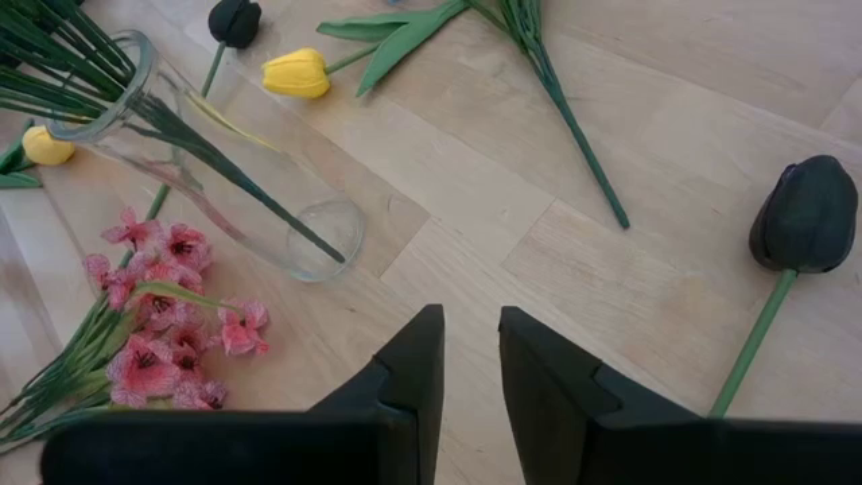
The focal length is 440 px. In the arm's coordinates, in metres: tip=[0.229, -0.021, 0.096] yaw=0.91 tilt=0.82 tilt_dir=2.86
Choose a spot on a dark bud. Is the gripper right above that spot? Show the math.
Dark bud: pixel (803, 229)
Spot straight below the gripper: (541, 367)
Offset right in the picture ≈ 0.107 m
Offset up in the picture ≈ 0.045 m
Picture right, in the arm's axes = (cos(yaw), sin(yaw)) = (cos(0.91), sin(0.91)) = (0.614, 0.790)
Picture up, in the arm's axes = (-sin(yaw), cos(yaw)) = (-0.790, 0.614)
Move = offset right × picture right + offset up × picture up = 0.107 × (0.614, 0.790) + 0.045 × (-0.790, 0.614) = (0.030, 0.112) m
Target = tip + move = (0.229, -0.021) + (0.030, 0.112) = (0.259, 0.091) m
Distance to move = √(0.030² + 0.112²) = 0.116 m
Lined up (within 0.02 m)? 0.116 ≥ 0.02, so no
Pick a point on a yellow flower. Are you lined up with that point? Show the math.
Yellow flower: pixel (294, 73)
Spot straight below the gripper: (541, 367)
Offset right in the picture ≈ -0.143 m
Offset up in the picture ≈ 0.197 m
Picture right, in the arm's axes = (cos(yaw), sin(yaw)) = (cos(0.91), sin(0.91)) = (0.614, 0.790)
Picture up, in the arm's axes = (-sin(yaw), cos(yaw)) = (-0.790, 0.614)
Move = offset right × picture right + offset up × picture up = -0.143 × (0.614, 0.790) + 0.197 × (-0.790, 0.614) = (-0.243, 0.008) m
Target = tip + move = (0.229, -0.021) + (-0.243, 0.008) = (-0.014, -0.013) m
Distance to move = √((-0.243)² + 0.008²) = 0.243 m
Lined up (within 0.02 m)? 0.243 ≥ 0.02, so no
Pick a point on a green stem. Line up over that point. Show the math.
Green stem: pixel (788, 275)
Spot straight below the gripper: (541, 367)
Offset right in the picture ≈ 0.104 m
Offset up in the picture ≈ 0.031 m
Picture right, in the arm's axes = (cos(yaw), sin(yaw)) = (cos(0.91), sin(0.91)) = (0.614, 0.790)
Picture up, in the arm's axes = (-sin(yaw), cos(yaw)) = (-0.790, 0.614)
Move = offset right × picture right + offset up × picture up = 0.104 × (0.614, 0.790) + 0.031 × (-0.790, 0.614) = (0.039, 0.101) m
Target = tip + move = (0.229, -0.021) + (0.039, 0.101) = (0.268, 0.080) m
Distance to move = √(0.039² + 0.101²) = 0.108 m
Lined up to begin with (within 0.02 m)? 0.108 ≥ 0.02, so no
